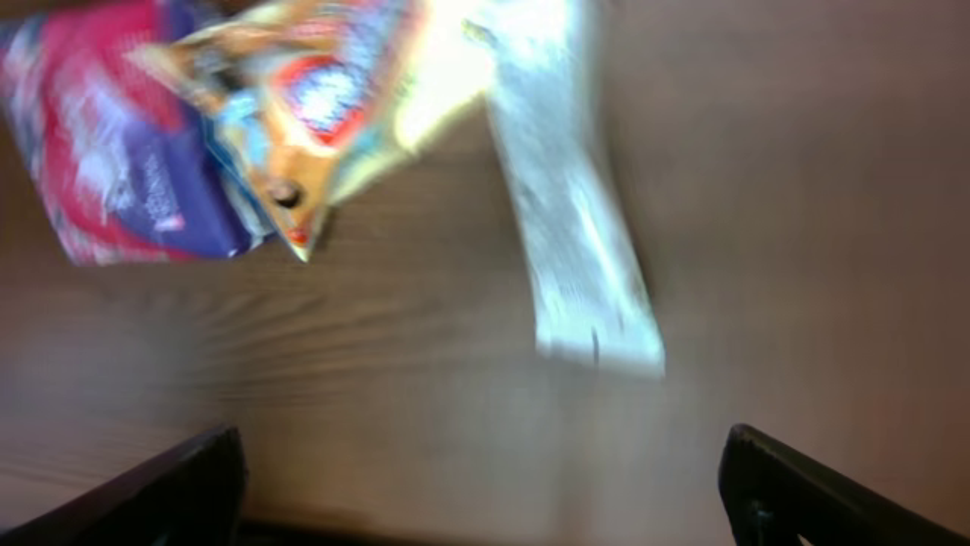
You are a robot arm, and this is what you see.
<question>lateral/vertical alignment correction for the packet at pixel (x=118, y=161)
Roughly is fine.</question>
<answer>left: 0.19 m, up: 0.02 m</answer>
<question>What forward distance along the tool axis separates the fingertips from the packet at pixel (x=118, y=161)? Roughly is fine.</question>
<answer>0.18 m</answer>
